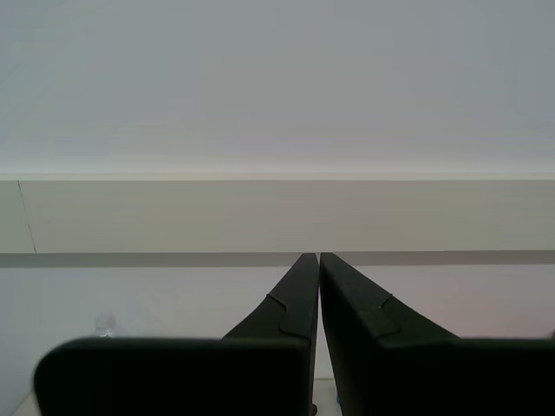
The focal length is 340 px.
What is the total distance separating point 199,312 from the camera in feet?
1.783

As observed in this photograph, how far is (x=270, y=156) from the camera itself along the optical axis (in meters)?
0.473

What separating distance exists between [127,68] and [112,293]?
1.106 feet

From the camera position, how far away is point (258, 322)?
0.061 m

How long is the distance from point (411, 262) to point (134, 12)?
51.1 centimetres

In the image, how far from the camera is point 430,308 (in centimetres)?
54.6

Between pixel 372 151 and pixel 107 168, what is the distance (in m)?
0.373

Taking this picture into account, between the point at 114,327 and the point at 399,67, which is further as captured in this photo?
the point at 114,327

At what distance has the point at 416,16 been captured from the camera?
42.1 centimetres

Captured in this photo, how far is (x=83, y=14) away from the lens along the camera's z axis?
1.360 feet

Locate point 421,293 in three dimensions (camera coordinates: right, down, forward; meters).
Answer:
(0.216, 0.135, 0.537)

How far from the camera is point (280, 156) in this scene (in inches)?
18.65

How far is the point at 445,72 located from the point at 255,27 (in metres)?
0.254

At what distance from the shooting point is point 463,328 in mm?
557

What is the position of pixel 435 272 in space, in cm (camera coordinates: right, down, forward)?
(23.4, 10.0, 52.6)

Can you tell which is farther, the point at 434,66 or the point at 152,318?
the point at 152,318

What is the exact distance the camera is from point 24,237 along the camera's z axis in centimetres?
48.6

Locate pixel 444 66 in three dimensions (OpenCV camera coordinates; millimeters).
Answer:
(208, -187, 441)

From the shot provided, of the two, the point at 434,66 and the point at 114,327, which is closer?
the point at 434,66

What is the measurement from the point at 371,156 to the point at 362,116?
5.7cm

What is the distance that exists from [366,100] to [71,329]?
22.93 inches
